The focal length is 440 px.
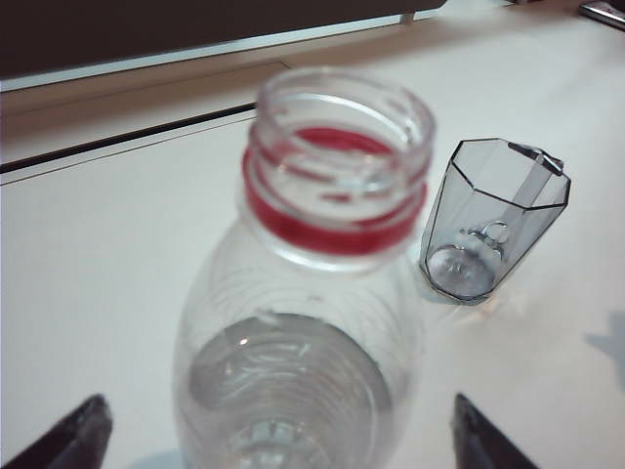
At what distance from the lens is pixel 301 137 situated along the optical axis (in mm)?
474

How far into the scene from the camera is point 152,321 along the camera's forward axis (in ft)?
0.95

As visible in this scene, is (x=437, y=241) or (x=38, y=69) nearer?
(x=437, y=241)

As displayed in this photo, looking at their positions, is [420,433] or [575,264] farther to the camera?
[575,264]

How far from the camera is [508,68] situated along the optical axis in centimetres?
70.6

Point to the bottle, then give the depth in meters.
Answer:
[312,283], 0.331 meters

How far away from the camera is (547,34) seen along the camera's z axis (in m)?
0.87

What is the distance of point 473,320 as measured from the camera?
0.33m

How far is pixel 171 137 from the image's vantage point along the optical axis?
1.467 feet

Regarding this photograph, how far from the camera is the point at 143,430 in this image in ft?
0.79

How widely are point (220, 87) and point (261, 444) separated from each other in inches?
16.63

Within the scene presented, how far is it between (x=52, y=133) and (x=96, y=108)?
2.24 inches

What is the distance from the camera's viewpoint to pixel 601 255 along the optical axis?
39.8cm

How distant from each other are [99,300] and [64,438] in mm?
233

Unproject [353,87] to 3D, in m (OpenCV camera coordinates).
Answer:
(0.042, -0.194, 0.582)

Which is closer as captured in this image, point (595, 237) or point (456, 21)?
point (595, 237)

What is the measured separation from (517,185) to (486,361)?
0.13m

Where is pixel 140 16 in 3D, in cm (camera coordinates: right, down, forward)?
(-20.2, -24.6, 49.8)
